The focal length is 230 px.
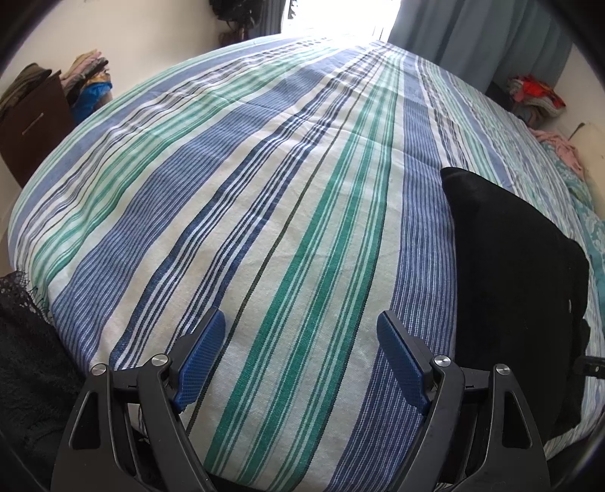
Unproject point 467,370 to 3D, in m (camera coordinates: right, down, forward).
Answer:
(0.063, 0.045, 0.063)

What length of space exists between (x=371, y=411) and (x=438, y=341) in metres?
0.061

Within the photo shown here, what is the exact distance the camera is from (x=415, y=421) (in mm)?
94

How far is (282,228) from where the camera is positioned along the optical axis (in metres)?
0.151

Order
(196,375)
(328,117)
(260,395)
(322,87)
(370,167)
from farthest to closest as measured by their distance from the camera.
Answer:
(322,87) > (328,117) > (370,167) > (260,395) > (196,375)

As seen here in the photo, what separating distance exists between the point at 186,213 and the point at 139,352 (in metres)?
0.097

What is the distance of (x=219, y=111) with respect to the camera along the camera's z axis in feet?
0.756

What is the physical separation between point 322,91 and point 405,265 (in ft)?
0.975

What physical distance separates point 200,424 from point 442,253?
19.5cm

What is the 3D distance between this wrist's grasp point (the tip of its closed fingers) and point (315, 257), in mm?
34

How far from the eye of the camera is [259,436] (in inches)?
3.37

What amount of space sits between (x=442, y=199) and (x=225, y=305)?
21.2 cm

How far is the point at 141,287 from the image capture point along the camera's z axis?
0.378 ft

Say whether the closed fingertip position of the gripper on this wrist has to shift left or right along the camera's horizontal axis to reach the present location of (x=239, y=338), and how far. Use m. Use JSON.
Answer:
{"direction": "left", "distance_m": 0.031}

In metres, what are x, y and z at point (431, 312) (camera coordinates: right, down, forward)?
(0.085, 0.040, 0.130)

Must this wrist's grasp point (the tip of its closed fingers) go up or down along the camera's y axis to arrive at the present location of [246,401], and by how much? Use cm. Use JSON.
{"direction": "down", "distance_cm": 3.8}

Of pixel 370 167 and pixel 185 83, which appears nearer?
pixel 370 167

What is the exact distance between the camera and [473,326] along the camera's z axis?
117 millimetres

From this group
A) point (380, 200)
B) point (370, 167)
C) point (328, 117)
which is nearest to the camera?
point (380, 200)

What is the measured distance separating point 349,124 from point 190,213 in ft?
0.697

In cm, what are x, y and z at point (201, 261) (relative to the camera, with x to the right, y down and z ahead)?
(-5.8, 0.6, 13.0)

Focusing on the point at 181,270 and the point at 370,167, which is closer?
the point at 181,270

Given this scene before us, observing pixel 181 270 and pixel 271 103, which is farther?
pixel 271 103

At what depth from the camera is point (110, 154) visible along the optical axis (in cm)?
17.1

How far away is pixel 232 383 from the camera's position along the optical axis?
98 mm

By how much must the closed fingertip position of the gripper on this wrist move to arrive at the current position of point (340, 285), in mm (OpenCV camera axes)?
(24, -14, 3)

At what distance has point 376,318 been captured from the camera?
0.410 feet
